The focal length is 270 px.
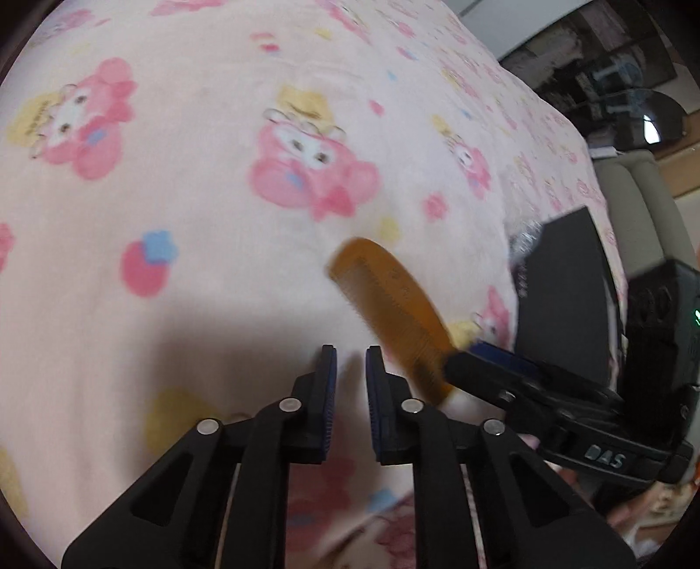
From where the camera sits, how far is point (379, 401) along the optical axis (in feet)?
0.27

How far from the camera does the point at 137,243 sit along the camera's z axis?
0.09 metres

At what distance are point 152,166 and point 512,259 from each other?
0.32 metres

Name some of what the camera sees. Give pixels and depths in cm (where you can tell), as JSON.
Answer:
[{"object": "black box", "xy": [564, 298], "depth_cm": 20.1}, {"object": "comb", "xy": [393, 307], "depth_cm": 15.1}, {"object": "beige sofa cushion", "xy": [635, 209]}]

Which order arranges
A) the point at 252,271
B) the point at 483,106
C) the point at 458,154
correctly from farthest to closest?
the point at 483,106
the point at 458,154
the point at 252,271

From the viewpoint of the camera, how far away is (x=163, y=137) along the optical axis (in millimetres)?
99

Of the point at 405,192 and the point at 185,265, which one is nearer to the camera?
the point at 185,265

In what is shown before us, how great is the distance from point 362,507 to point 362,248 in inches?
5.83

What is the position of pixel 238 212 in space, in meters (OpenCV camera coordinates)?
(-0.053, -0.035, 0.119)

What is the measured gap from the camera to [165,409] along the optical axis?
85mm

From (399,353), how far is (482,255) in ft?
0.42

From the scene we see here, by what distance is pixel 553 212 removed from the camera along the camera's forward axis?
404 millimetres

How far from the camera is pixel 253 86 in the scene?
4.98 inches

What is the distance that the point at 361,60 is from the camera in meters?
0.18

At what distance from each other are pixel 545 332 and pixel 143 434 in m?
0.31

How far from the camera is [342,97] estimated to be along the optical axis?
0.16 meters

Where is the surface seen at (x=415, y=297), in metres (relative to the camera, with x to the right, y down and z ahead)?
(0.041, 0.007, 0.160)

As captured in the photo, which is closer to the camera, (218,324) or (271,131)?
(218,324)
